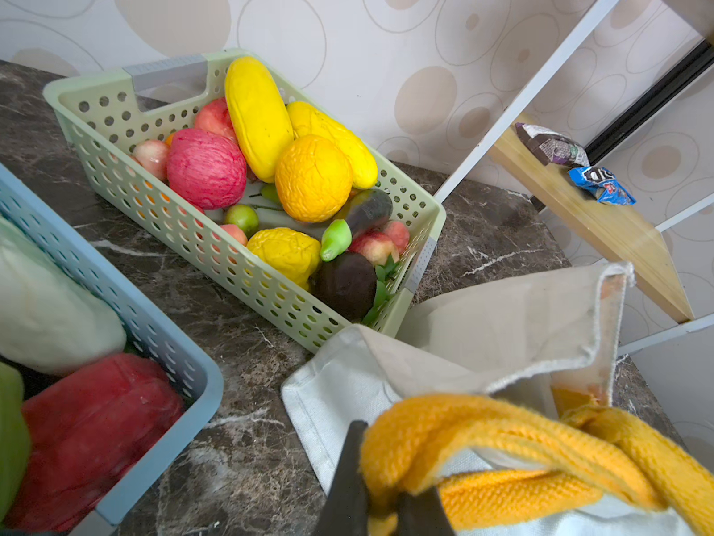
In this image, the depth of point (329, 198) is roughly 27.7cm.
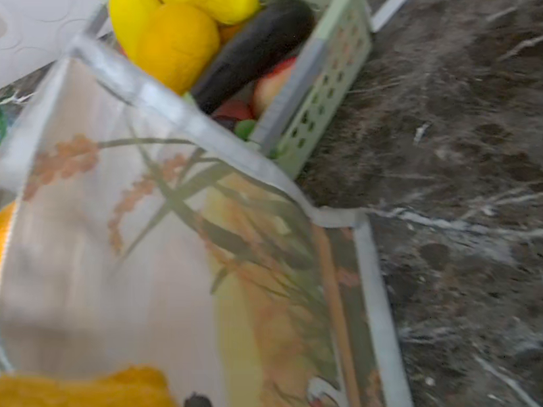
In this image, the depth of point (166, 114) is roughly 19.6cm.
